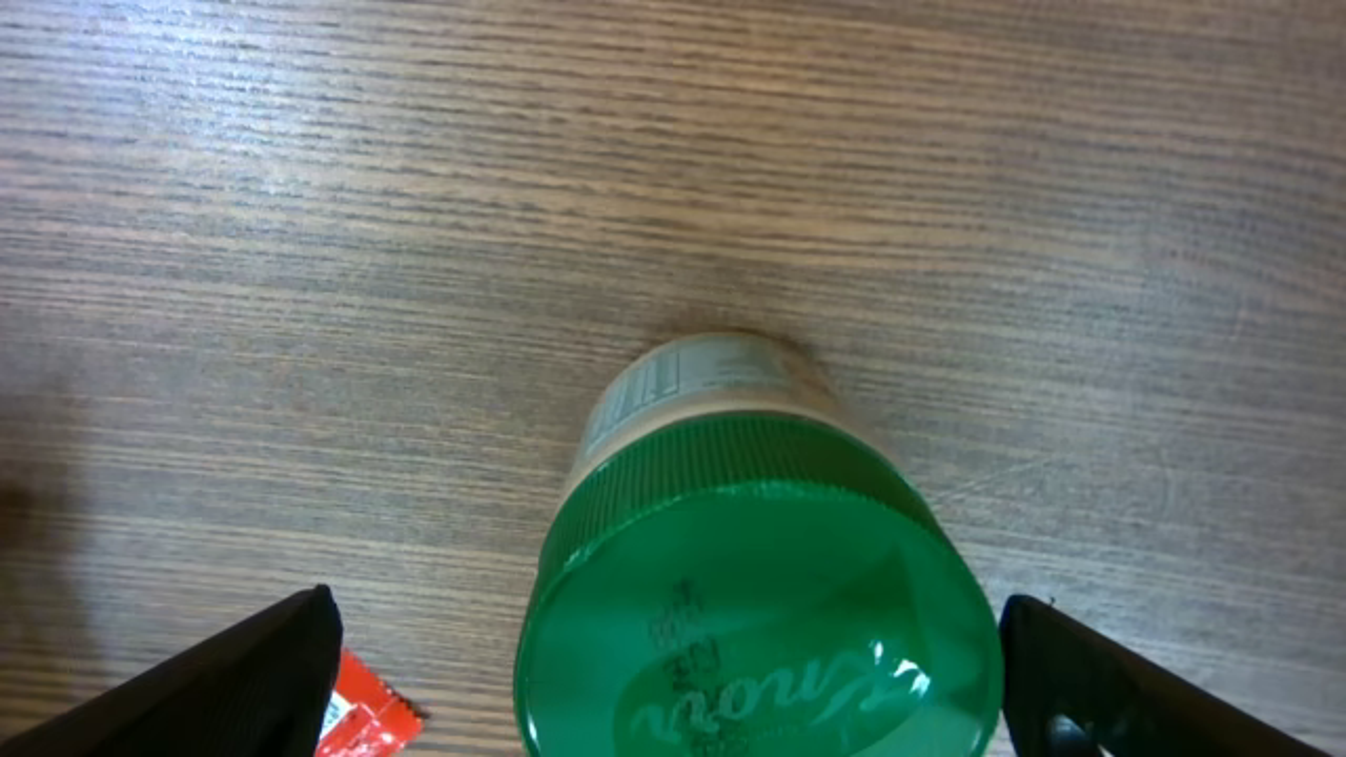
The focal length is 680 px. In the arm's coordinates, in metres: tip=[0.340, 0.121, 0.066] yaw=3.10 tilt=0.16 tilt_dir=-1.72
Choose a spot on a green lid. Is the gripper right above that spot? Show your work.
Green lid: at (760, 623)
Going straight down, the gripper lands at: (664, 627)
Error right in the picture ~ 0.012 m
Error up in the picture ~ 0.006 m
Picture right, in the arm's axes = (cos(yaw), sin(yaw)) = (cos(3.10), sin(3.10)) = (-0.999, 0.042)
Picture up, in the arm's axes = (-sin(yaw), cos(yaw)) = (-0.042, -0.999)
Move = error right * picture right + error up * picture up = 0.012 * (-0.999, 0.042) + 0.006 * (-0.042, -0.999) = (-0.012, -0.005) m
Goal = tip + move = (0.340, 0.121) + (-0.012, -0.005) = (0.328, 0.116) m
Length of the move = sqrt((-0.012)**2 + (-0.005)**2) = 0.013 m
Lined up (within 0.02 m)? 0.013 < 0.02, so yes
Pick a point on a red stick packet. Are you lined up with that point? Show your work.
Red stick packet: at (371, 722)
Going straight down, the gripper lands at: (664, 627)
Error right in the picture ~ -0.083 m
Error up in the picture ~ -0.089 m
Picture right, in the arm's axes = (cos(yaw), sin(yaw)) = (cos(3.10), sin(3.10)) = (-0.999, 0.042)
Picture up, in the arm's axes = (-sin(yaw), cos(yaw)) = (-0.042, -0.999)
Move = error right * picture right + error up * picture up = -0.083 * (-0.999, 0.042) + (-0.089) * (-0.042, -0.999) = (0.087, 0.085) m
Goal = tip + move = (0.340, 0.121) + (0.087, 0.085) = (0.427, 0.206) m
Length of the move = sqrt(0.087**2 + 0.085**2) = 0.122 m
Lined up (within 0.02 m)? 0.122 >= 0.02, so no
